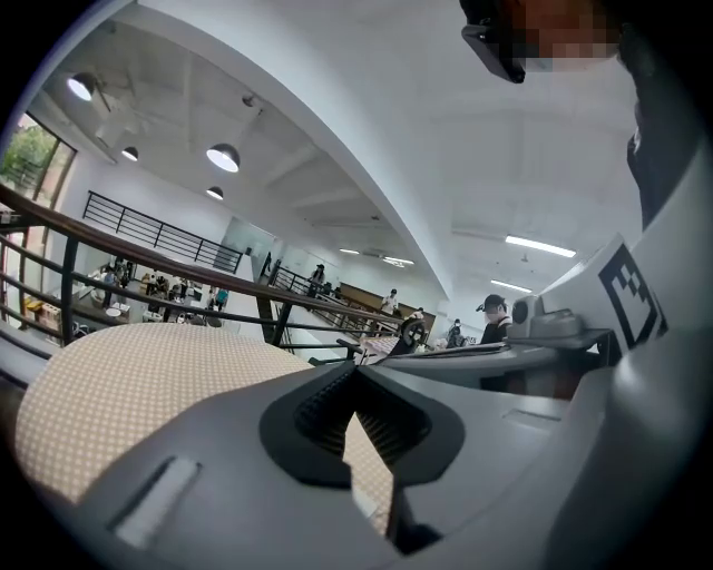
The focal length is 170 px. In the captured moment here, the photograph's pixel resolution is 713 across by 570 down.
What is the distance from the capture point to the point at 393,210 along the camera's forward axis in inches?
71.76

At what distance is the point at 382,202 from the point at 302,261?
608.9cm

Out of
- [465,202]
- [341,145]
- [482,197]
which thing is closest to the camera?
[341,145]

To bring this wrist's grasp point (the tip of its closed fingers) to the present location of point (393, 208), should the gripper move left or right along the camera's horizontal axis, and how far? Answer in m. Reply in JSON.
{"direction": "right", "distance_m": 0.422}

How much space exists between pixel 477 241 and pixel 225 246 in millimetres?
8517

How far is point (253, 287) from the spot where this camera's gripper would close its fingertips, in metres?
1.04

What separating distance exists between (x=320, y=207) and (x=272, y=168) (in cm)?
211.4

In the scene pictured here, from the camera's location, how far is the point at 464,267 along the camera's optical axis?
563.3 cm

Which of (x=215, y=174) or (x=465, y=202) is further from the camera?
(x=215, y=174)

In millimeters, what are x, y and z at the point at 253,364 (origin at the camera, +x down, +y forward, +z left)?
(332, 571, 408)

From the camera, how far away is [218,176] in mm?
4126

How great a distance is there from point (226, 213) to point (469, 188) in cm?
752.0

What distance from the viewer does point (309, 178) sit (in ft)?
13.99

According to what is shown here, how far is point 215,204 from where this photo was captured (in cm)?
473.2

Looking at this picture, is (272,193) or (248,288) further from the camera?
(272,193)

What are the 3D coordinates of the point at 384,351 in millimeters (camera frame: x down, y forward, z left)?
(664, 1518, -279)

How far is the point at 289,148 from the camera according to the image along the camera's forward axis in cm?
329.0

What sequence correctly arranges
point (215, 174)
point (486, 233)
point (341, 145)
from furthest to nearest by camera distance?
point (215, 174), point (486, 233), point (341, 145)

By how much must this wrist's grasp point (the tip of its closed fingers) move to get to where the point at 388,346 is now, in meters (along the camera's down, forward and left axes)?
(0.650, 1.616, -0.345)

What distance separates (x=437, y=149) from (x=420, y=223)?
53.00 inches

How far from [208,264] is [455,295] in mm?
9257

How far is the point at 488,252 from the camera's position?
13.445ft

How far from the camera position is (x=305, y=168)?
386.6cm

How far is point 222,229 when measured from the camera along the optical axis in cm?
517.1

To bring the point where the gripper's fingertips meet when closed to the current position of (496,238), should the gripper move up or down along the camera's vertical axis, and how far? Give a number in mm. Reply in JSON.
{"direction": "up", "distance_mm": 1139}

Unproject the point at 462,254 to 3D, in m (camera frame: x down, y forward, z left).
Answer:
(-0.897, 4.875, -3.485)

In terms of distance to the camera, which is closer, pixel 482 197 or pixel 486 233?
pixel 482 197
